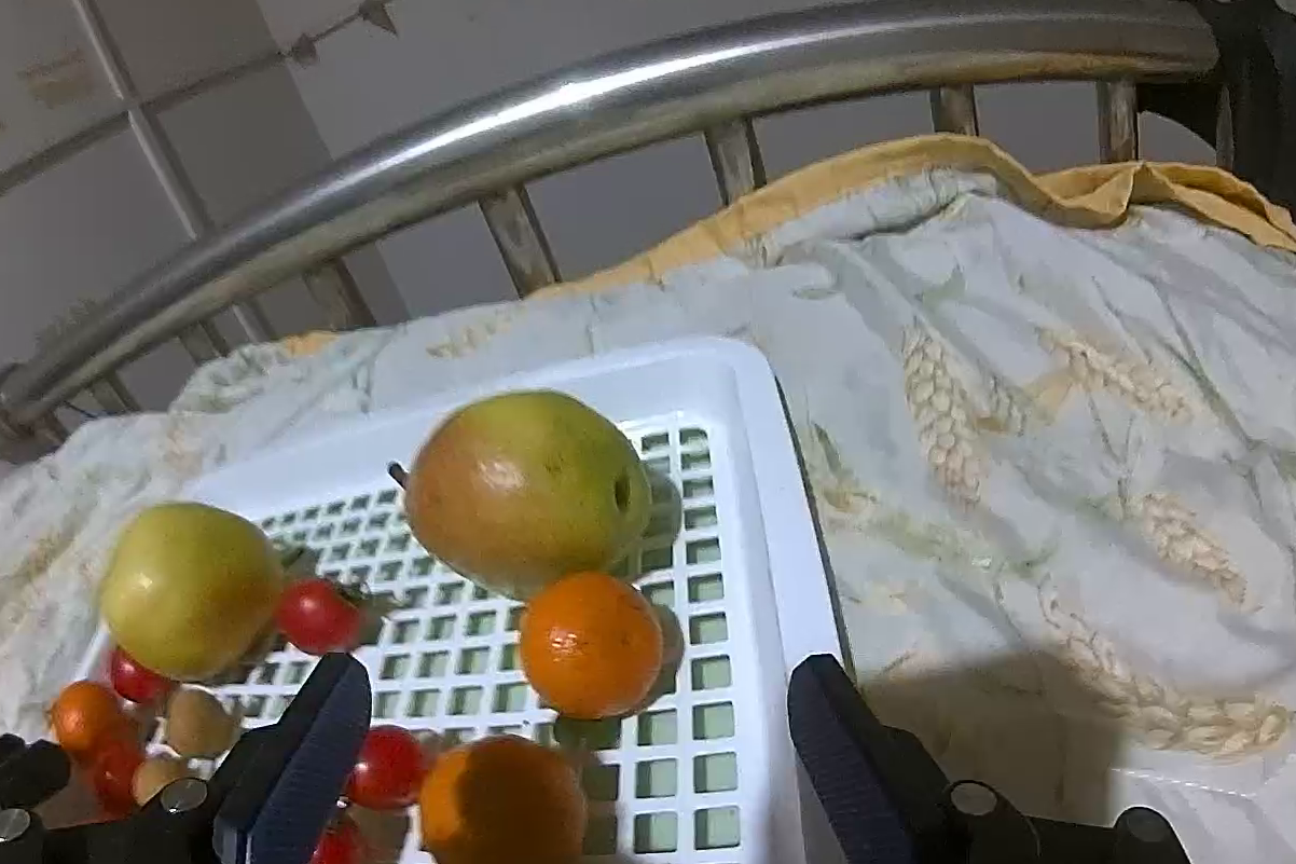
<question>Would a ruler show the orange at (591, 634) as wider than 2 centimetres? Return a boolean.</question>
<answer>true</answer>
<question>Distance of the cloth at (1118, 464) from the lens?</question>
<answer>about 17 centimetres</answer>
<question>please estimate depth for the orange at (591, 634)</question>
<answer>about 16 centimetres</answer>
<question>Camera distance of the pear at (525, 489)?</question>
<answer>about 18 centimetres</answer>
